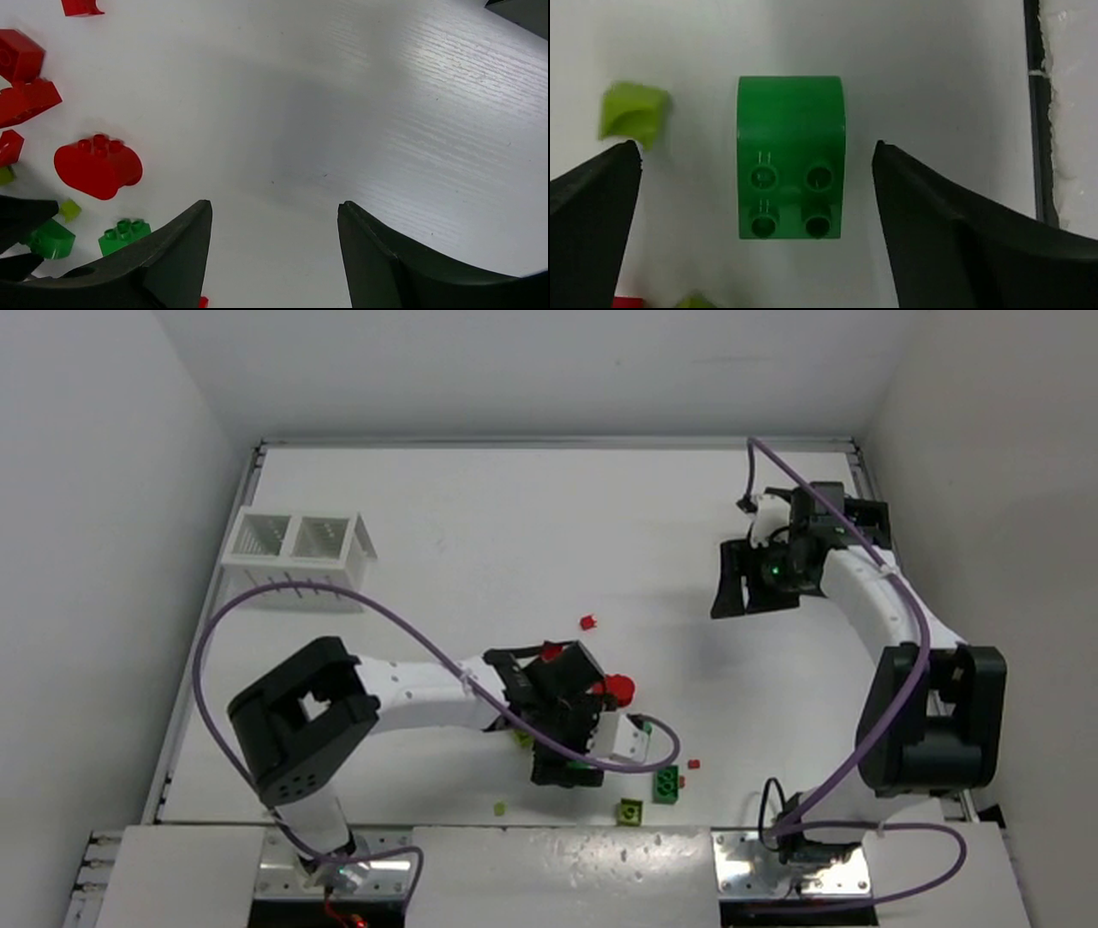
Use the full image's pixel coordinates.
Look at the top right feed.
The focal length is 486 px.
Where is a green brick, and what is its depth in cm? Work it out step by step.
Location: (790, 156)
Edge pixels: (791, 77), (791, 238)
Apparent span = 238 - 77 = 161 px
Real span ≈ 5.0 cm
Distance from the camera = focal length · real span / apparent span = 486 · 5.0 / 161 = 15.1 cm
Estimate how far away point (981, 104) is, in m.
0.155
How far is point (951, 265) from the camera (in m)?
0.085
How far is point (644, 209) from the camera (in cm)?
16.6
